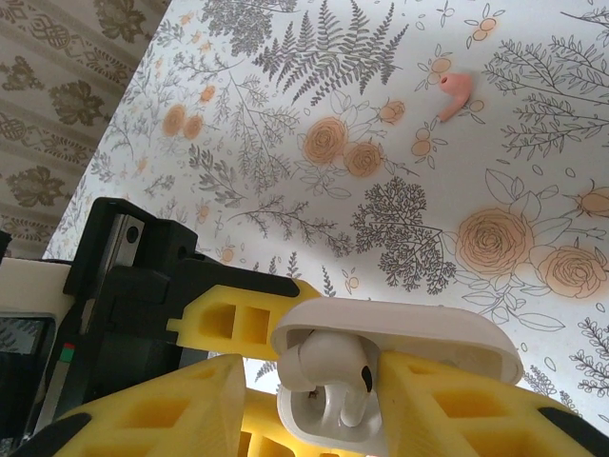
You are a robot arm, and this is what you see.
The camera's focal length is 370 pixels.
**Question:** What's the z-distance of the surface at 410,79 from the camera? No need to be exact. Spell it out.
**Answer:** two hundred sixty-eight millimetres

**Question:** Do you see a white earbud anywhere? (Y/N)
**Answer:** Y

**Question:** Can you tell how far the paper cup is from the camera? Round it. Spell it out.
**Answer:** not visible

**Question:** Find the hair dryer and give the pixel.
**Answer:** can't see any hair dryer

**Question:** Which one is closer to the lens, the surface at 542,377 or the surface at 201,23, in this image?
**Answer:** the surface at 542,377

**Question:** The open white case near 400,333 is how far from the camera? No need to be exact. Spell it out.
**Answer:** eighty-five millimetres

